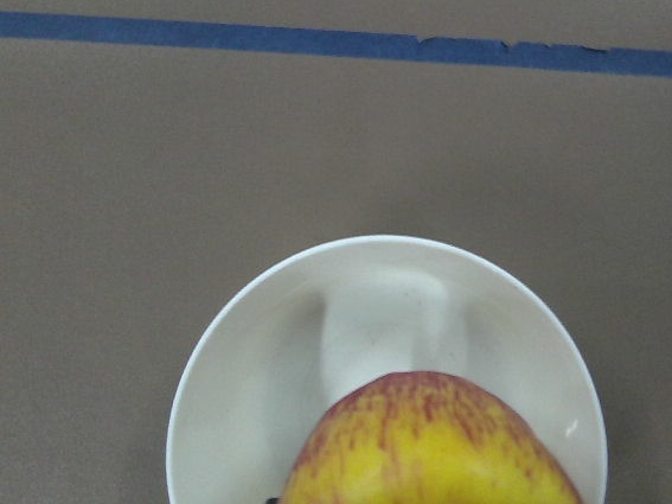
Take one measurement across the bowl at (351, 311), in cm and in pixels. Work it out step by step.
Real size ≈ 11.2 cm
Edges: (185, 369), (587, 369)
Size in pixels = 587 − 185 = 402 px
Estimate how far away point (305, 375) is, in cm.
18.3
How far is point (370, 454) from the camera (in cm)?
13.2
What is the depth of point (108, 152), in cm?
19.8
